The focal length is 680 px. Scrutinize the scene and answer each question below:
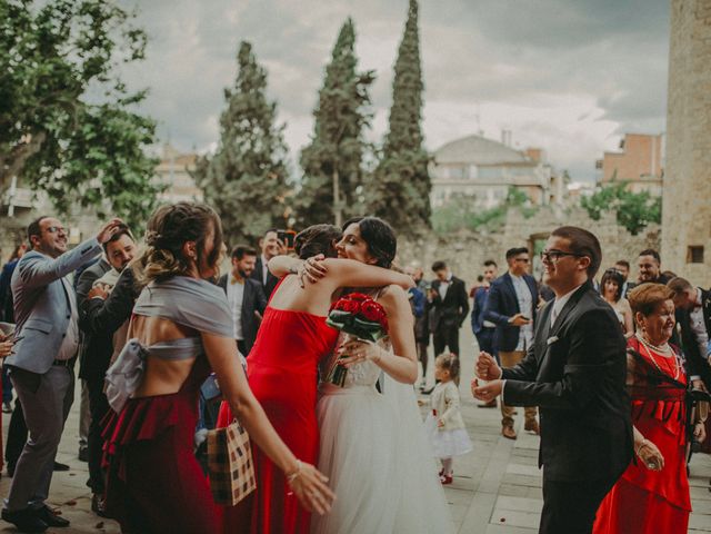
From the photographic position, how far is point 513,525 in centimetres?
470

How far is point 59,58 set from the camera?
662 inches

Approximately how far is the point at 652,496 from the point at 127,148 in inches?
666

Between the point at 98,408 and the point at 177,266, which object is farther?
the point at 98,408

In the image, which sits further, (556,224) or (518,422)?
(556,224)

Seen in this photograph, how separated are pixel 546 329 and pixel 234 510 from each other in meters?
1.62

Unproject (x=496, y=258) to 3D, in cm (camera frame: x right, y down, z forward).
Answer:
(804, -48, 3866)

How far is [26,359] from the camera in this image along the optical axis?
169 inches

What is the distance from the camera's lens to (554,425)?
2.90 m

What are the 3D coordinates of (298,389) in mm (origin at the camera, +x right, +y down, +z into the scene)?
(-255, 547, 3010)

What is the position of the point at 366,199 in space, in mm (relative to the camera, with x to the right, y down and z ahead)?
(563, -3587, 36062)

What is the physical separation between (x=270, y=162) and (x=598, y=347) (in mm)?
34251

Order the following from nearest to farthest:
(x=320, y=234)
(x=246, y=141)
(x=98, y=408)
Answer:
(x=320, y=234), (x=98, y=408), (x=246, y=141)

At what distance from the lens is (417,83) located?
37.8 m

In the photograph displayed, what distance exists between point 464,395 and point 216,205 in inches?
1097

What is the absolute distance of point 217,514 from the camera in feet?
8.13

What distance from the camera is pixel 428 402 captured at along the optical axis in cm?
917

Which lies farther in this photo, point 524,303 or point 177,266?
point 524,303

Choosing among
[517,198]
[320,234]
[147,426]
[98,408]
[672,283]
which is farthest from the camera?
[517,198]

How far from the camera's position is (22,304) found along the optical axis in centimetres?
451

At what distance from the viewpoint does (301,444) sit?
301 centimetres

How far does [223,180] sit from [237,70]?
587 cm

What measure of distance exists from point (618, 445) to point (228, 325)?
5.61ft
